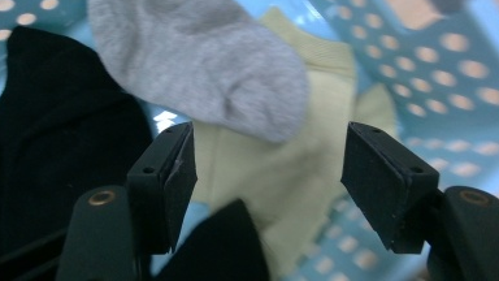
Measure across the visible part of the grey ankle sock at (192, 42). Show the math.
True size ≈ 13.7 cm
Opposite edges: (89, 3), (307, 87)
Apparent size = sqrt((307 - 89)^2 + (87 - 3)^2) = 234 px
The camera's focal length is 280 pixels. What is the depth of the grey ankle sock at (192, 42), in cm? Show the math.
Depth = focal length * true size / apparent size = 280 * 13.7 / 234 = 16.4 cm
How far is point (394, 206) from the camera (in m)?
0.072
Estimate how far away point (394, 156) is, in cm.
7.6
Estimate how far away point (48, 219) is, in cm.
15.6
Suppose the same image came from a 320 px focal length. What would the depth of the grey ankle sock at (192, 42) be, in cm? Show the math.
Depth = focal length * true size / apparent size = 320 * 13.7 / 234 = 18.7 cm
